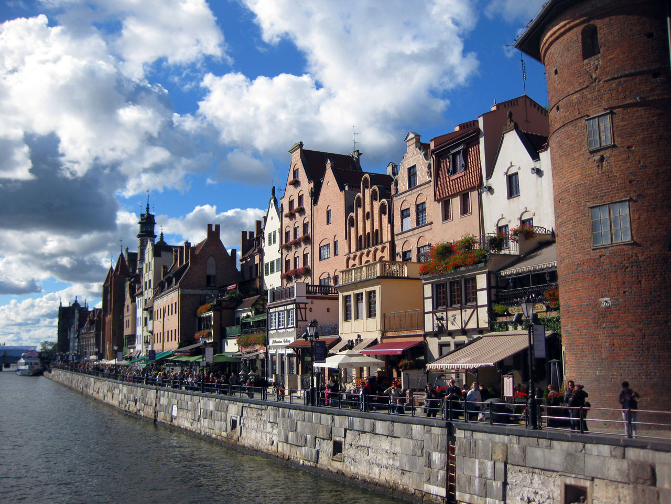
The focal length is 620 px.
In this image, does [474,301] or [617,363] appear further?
[474,301]

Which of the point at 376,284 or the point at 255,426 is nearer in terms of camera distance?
the point at 255,426

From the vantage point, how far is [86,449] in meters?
32.0

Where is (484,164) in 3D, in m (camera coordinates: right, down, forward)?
(7.35, -4.31, 30.55)

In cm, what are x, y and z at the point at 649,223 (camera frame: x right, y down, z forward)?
(911, -81, 1791)

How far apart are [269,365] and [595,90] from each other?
33436 millimetres

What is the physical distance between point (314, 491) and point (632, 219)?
43.5 ft

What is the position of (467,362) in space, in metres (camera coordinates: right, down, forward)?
(4.72, 3.95, 22.12)

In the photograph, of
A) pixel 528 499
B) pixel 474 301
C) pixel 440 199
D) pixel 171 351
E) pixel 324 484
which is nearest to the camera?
pixel 528 499

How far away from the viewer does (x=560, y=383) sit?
73.0ft

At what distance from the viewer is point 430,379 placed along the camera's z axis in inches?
1144

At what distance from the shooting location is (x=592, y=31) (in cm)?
2020

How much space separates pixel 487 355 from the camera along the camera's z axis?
22219 millimetres

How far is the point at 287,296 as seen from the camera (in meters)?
44.0

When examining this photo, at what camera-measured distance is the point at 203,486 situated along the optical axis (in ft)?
73.4

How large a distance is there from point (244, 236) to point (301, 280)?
21983 millimetres

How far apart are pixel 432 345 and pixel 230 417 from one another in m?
10.8

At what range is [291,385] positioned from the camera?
35.7m

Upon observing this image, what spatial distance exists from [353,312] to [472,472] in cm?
2057

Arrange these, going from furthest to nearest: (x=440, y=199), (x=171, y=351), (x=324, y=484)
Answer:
(x=171, y=351)
(x=440, y=199)
(x=324, y=484)

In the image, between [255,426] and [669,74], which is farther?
[255,426]

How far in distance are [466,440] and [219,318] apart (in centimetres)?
4594

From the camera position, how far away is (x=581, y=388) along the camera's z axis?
16578 millimetres
